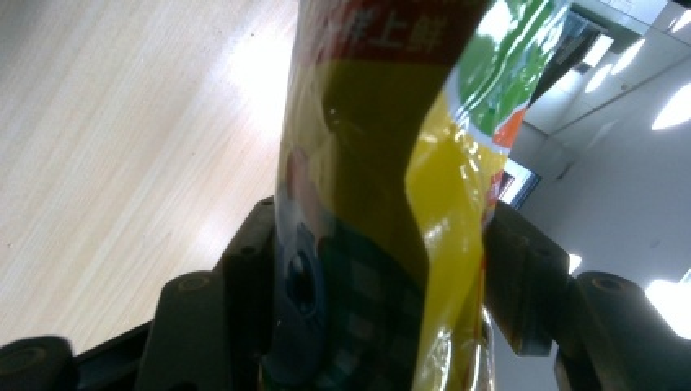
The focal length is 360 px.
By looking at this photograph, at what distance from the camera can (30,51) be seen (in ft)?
0.442

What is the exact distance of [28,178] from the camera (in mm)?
162

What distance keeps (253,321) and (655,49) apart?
5341mm

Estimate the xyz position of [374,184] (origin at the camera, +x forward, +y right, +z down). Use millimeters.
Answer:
(56, 5, -2)

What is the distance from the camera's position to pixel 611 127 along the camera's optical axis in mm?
4027

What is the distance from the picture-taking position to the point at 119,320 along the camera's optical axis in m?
0.270

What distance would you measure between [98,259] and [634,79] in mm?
5342

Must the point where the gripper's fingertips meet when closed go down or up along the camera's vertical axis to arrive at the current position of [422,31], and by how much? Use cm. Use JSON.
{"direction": "up", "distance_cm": 3.0}

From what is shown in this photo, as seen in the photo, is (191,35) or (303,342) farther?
(191,35)

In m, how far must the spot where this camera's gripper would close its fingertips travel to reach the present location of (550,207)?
4.676

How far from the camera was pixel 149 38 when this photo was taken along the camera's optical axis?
167mm

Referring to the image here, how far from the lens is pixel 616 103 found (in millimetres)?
4066

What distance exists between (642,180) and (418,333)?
4351 millimetres

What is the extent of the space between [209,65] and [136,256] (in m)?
0.144

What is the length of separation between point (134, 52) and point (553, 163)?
15.881 feet

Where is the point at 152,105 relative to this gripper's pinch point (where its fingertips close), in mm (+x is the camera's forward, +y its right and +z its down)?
(79, -113, -55)

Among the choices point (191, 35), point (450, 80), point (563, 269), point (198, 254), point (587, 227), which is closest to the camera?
point (450, 80)

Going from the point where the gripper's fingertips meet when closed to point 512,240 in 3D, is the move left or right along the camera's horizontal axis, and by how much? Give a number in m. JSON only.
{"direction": "right", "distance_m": 0.030}

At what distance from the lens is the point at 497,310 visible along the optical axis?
86 millimetres

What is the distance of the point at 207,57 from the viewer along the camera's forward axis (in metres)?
0.200

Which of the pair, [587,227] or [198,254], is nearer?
[198,254]

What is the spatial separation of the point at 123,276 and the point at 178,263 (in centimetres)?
4.6

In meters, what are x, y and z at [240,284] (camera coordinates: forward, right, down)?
(0.075, -0.022, 0.019)

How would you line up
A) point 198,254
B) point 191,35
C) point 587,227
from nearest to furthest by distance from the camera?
1. point 191,35
2. point 198,254
3. point 587,227

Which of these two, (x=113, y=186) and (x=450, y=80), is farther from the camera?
(x=113, y=186)

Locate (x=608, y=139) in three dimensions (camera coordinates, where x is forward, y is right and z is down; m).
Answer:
(3.997, 3.002, -0.634)

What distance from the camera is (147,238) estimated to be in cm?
24.9
